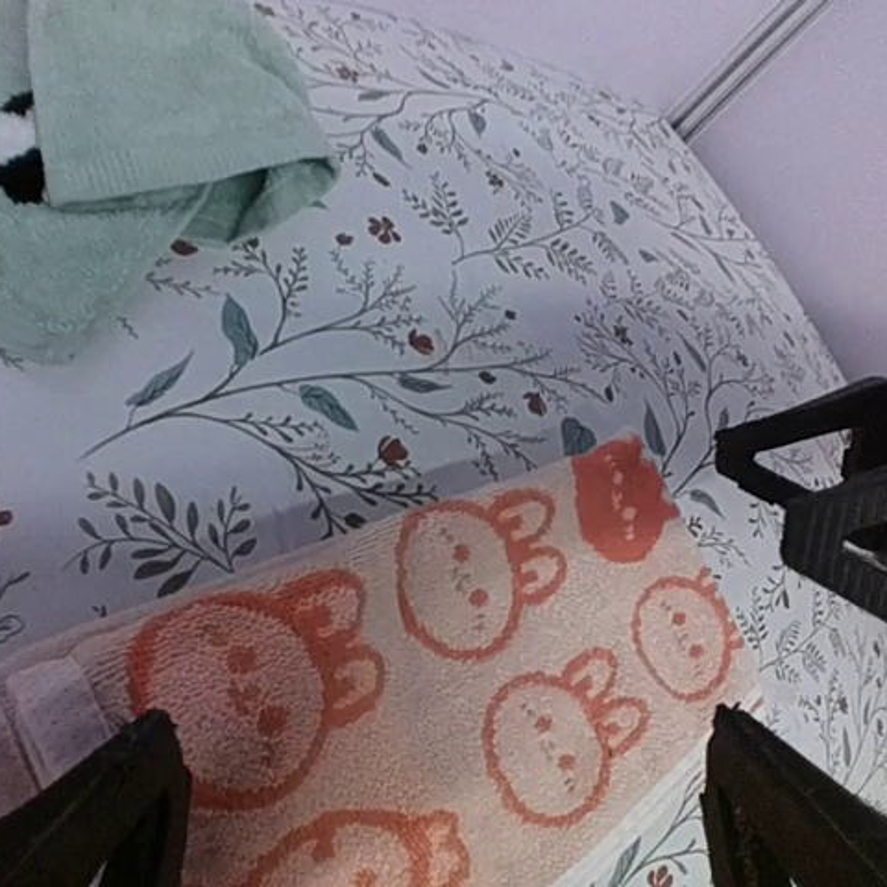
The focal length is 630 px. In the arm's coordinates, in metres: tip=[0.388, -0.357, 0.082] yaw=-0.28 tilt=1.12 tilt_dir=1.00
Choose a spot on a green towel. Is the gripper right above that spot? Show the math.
Green towel: at (45, 139)
Going straight down, the gripper lands at: (331, 765)
Offset right in the picture ≈ -0.125 m
Offset up in the picture ≈ 0.157 m
Picture right, in the arm's axes = (cos(yaw), sin(yaw)) = (cos(-0.28), sin(-0.28)) = (0.961, -0.276)
Picture up, in the arm's axes = (-sin(yaw), cos(yaw)) = (0.276, 0.961)
Move = offset right × picture right + offset up × picture up = -0.125 × (0.961, -0.276) + 0.157 × (0.276, 0.961) = (-0.077, 0.185) m
Goal = tip + move = (0.388, -0.357) + (-0.077, 0.185) = (0.311, -0.172) m
Distance to move = √((-0.077)² + 0.185²) = 0.200 m
Lined up (within 0.02 m)? 0.200 ≥ 0.02, so no
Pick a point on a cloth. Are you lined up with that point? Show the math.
Cloth: at (462, 692)
Going straight down, the gripper lands at: (331, 765)
Offset right in the picture ≈ 0.040 m
Offset up in the picture ≈ 0.023 m
Picture right, in the arm's axes = (cos(yaw), sin(yaw)) = (cos(-0.28), sin(-0.28)) = (0.961, -0.276)
Picture up, in the arm's axes = (-sin(yaw), cos(yaw)) = (0.276, 0.961)
Move = offset right × picture right + offset up × picture up = 0.040 × (0.961, -0.276) + 0.023 × (0.276, 0.961) = (0.045, 0.011) m
Goal = tip + move = (0.388, -0.357) + (0.045, 0.011) = (0.433, -0.346) m
Distance to move = √(0.045² + 0.011²) = 0.046 m
Lined up (within 0.02 m)? 0.046 ≥ 0.02, so no
